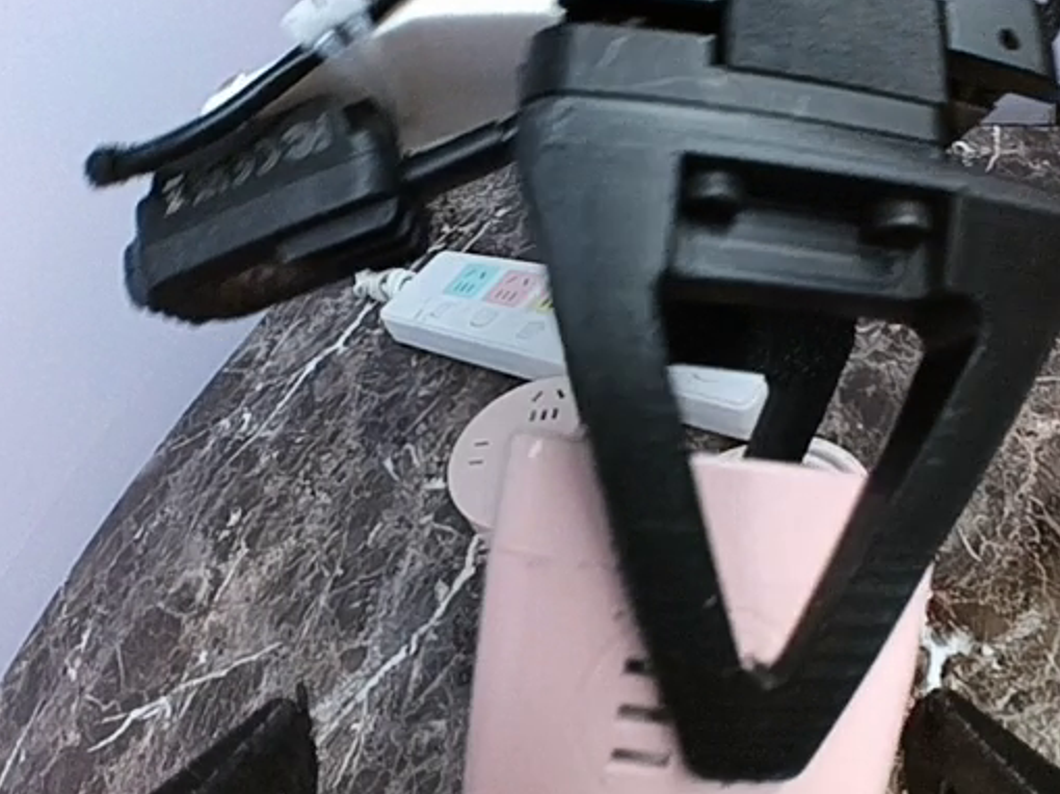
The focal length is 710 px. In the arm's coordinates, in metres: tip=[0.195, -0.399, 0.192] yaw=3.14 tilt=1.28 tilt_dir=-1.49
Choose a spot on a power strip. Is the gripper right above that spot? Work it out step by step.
Power strip: pixel (474, 308)
Spot straight below the gripper: (619, 746)
Gap right in the picture ≈ -0.135 m
Gap up in the picture ≈ 0.348 m
Picture right, in the arm's axes = (cos(yaw), sin(yaw)) = (cos(3.14), sin(3.14)) = (-1.000, 0.002)
Picture up, in the arm's axes = (-sin(yaw), cos(yaw)) = (-0.002, -1.000)
Move = gap right · picture right + gap up · picture up = -0.135 · (-1.000, 0.002) + 0.348 · (-0.002, -1.000) = (0.134, -0.348) m
Target = tip + move = (0.195, -0.399) + (0.134, -0.348) = (0.329, -0.747) m
Distance to move = √(0.134² + (-0.348)²) = 0.373 m
Lined up (within 0.02 m)? 0.373 ≥ 0.02, so no
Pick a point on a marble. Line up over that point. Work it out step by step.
Marble: pixel (289, 543)
Spot straight below the gripper: (619, 746)
Gap right in the picture ≈ -0.260 m
Gap up in the picture ≈ 0.203 m
Picture right, in the arm's axes = (cos(yaw), sin(yaw)) = (cos(3.14), sin(3.14)) = (-1.000, 0.002)
Picture up, in the arm's axes = (-sin(yaw), cos(yaw)) = (-0.002, -1.000)
Move = gap right · picture right + gap up · picture up = -0.260 · (-1.000, 0.002) + 0.203 · (-0.002, -1.000) = (0.260, -0.204) m
Target = tip + move = (0.195, -0.399) + (0.260, -0.204) = (0.455, -0.603) m
Distance to move = √(0.260² + (-0.204)²) = 0.330 m
Lined up to begin with (within 0.02 m)? 0.330 ≥ 0.02, so no
